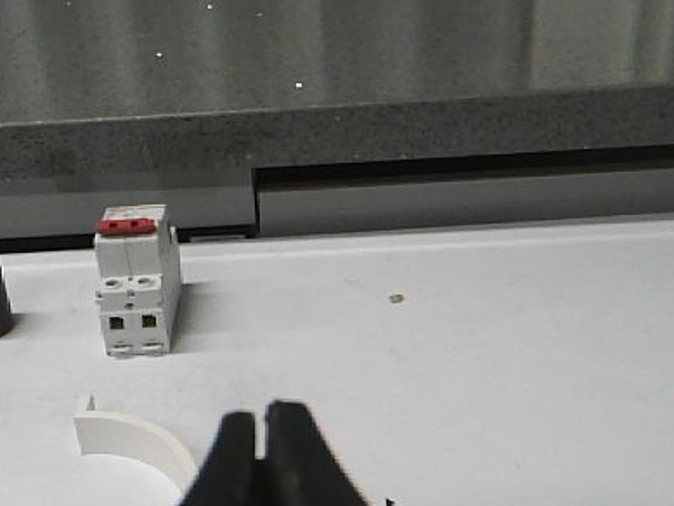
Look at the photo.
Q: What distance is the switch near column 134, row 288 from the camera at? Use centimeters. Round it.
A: The switch near column 134, row 288 sits about 45 cm away.
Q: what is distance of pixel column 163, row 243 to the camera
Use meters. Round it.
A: About 0.47 m from the camera.
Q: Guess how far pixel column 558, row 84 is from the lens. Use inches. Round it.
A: Roughly 22 in.
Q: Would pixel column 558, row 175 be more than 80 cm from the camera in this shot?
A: no
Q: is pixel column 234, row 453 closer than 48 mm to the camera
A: no
